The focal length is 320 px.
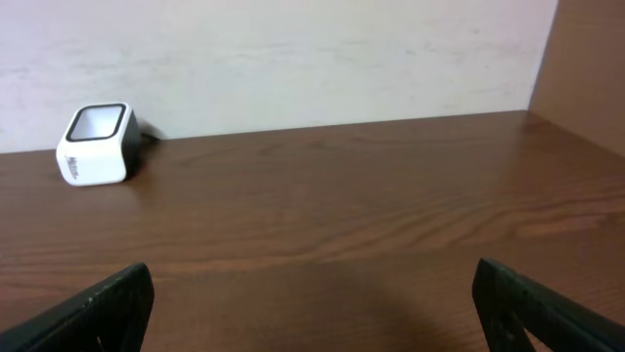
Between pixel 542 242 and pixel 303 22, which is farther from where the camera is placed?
pixel 303 22

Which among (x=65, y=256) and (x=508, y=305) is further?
(x=65, y=256)

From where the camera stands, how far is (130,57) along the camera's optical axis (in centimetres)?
50.8

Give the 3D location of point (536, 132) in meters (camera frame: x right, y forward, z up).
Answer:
(0.396, 0.560, 0.077)

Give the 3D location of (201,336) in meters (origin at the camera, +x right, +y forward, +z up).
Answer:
(-0.089, 0.253, -0.129)

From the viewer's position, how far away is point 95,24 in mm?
479

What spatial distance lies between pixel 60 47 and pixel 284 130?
0.378 m

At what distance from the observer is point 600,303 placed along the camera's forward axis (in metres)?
0.269

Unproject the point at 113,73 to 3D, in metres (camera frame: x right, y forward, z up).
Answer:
(-0.329, 0.517, 0.169)

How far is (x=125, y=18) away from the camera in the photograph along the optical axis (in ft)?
1.572

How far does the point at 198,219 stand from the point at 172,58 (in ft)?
0.972

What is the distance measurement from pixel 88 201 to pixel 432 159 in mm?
493

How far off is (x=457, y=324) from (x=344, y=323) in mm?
91

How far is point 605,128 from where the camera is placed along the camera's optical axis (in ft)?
1.636

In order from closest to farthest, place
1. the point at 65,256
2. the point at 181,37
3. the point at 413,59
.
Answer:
the point at 65,256, the point at 181,37, the point at 413,59

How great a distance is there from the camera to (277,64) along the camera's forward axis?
1.784ft

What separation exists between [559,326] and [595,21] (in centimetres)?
64.0

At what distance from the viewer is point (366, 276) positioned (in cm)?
30.1

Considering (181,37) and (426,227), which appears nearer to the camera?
(426,227)

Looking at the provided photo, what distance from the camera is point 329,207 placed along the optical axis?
0.392 metres

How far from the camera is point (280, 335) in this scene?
252mm

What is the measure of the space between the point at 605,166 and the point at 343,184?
0.382 meters

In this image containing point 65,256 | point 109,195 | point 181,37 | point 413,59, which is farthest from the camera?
point 413,59
